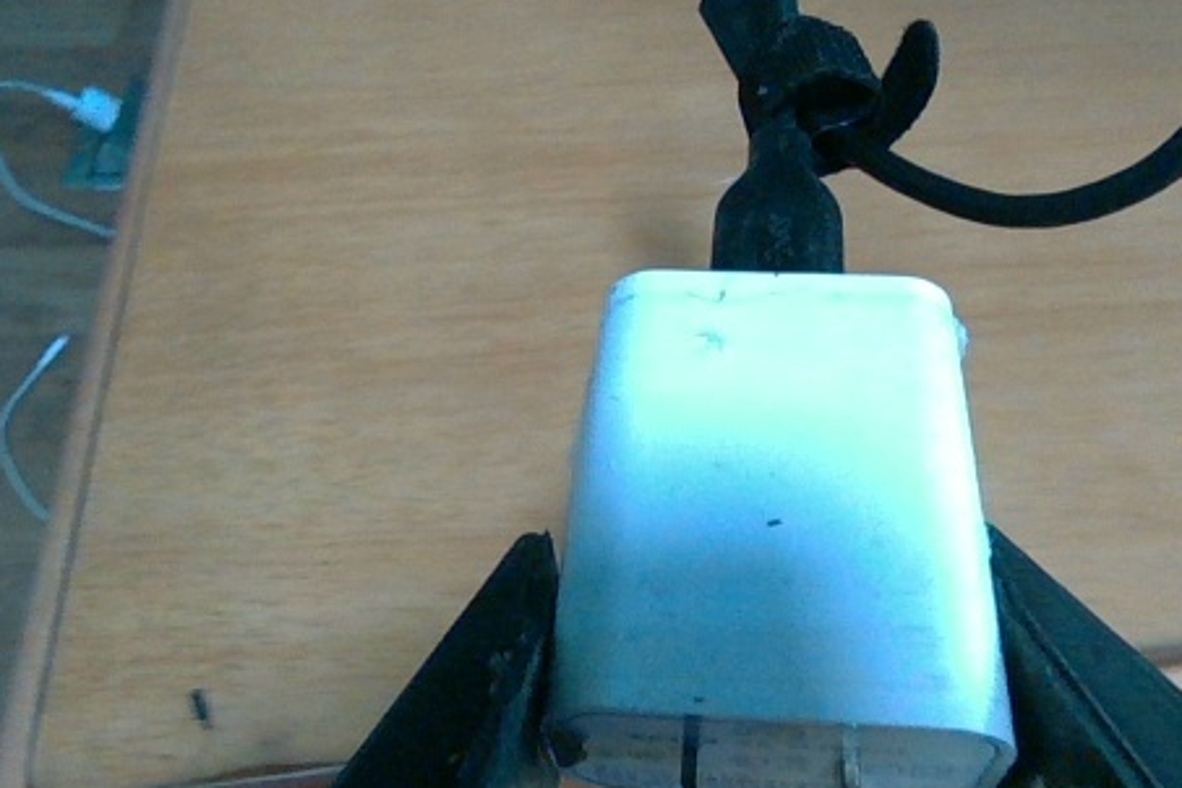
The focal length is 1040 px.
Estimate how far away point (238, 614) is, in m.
0.177
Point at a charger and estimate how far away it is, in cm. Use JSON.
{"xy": [778, 614], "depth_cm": 8.0}
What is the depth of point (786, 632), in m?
0.079
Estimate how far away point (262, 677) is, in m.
0.171
